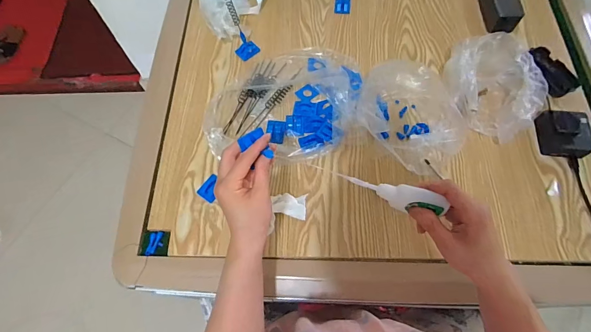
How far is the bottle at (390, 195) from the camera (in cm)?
36.1
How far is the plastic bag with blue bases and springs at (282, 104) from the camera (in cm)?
62.8
